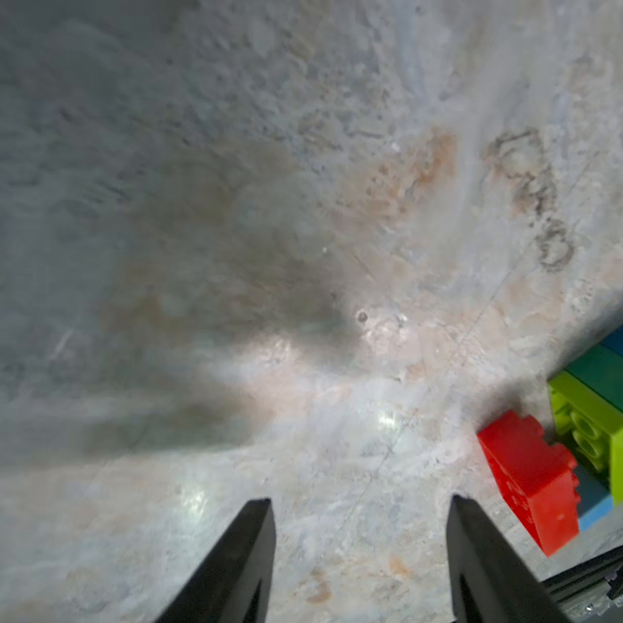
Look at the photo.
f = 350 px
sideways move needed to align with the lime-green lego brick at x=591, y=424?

94 mm to the right

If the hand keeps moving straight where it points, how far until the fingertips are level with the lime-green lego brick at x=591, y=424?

46 mm

